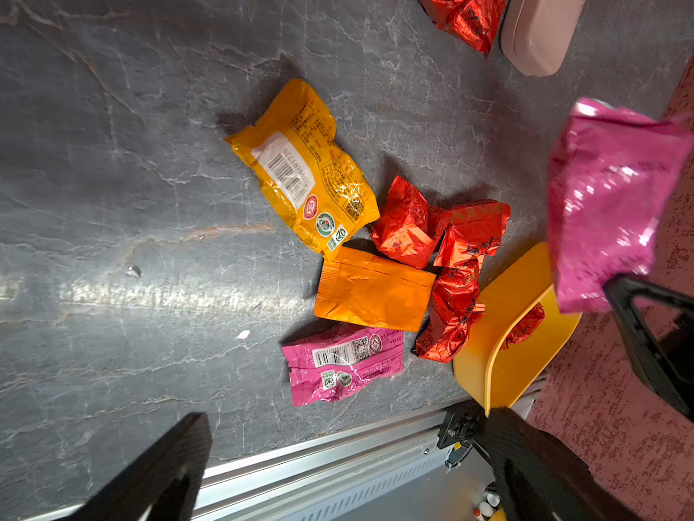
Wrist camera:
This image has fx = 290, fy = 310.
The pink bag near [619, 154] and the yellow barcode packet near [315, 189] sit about 0.174 meters from each other.
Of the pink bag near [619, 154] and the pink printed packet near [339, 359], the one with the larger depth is the pink printed packet.
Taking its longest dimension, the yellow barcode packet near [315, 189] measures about 0.090 meters.
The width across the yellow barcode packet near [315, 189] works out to 0.054 meters.
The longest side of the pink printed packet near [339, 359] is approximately 0.108 meters.
